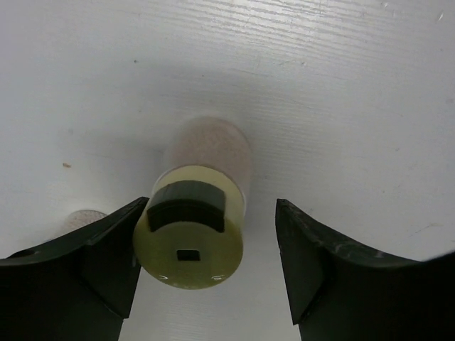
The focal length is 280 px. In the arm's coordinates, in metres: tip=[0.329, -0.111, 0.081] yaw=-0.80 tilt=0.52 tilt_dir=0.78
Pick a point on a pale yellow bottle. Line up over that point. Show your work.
Pale yellow bottle: pixel (188, 244)
Where the gripper would land: (212, 204)
Gap right in the picture ≈ -0.007 m
Gap up in the picture ≈ 0.001 m
Picture right, in the arm's axes = (cos(yaw), sin(yaw)) = (cos(-0.80), sin(-0.80)) = (0.697, -0.717)
Picture up, in the arm's axes = (-sin(yaw), cos(yaw)) = (0.717, 0.697)
Move = gap right × picture right + gap up × picture up = -0.007 × (0.697, -0.717) + 0.001 × (0.717, 0.697) = (-0.004, 0.006) m
New position = tip + move = (0.329, -0.111) + (-0.004, 0.006) = (0.325, -0.105) m
Distance to move = √((-0.004)² + 0.006²) = 0.007 m
Already lined up (within 0.02 m)? 0.007 < 0.02, so yes
